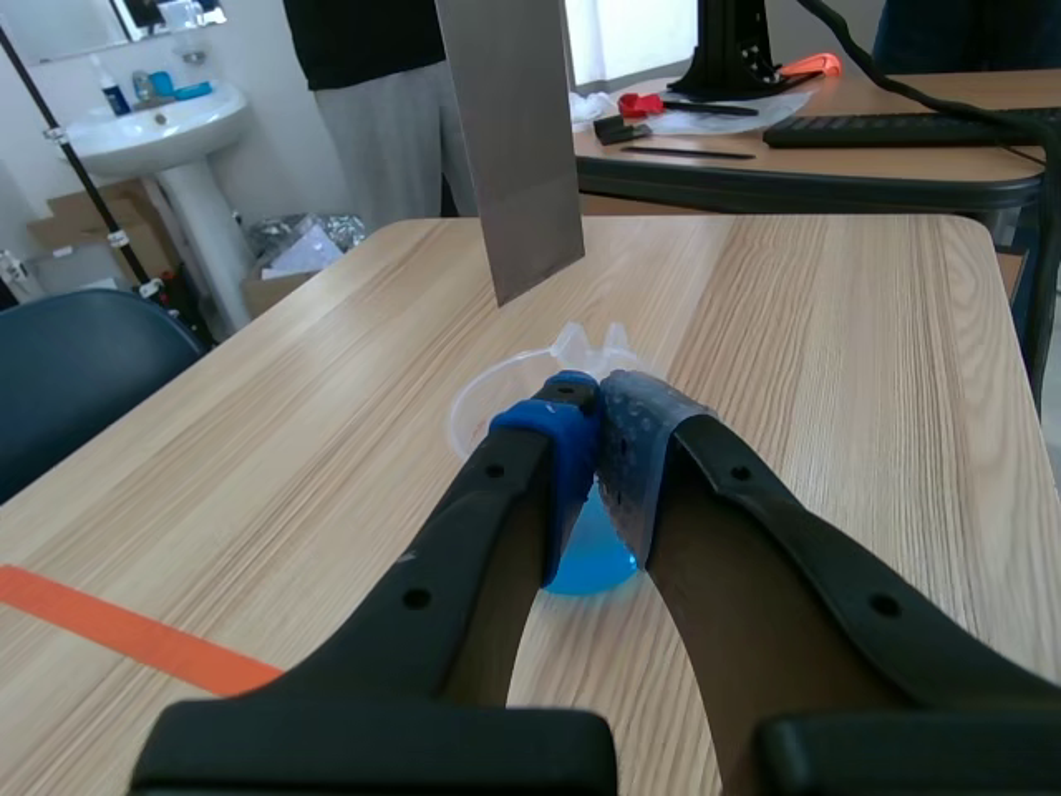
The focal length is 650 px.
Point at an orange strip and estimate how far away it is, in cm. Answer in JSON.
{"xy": [189, 659], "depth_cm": 30.4}
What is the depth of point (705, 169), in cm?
68.3
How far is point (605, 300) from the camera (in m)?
0.53
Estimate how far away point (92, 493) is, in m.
0.42
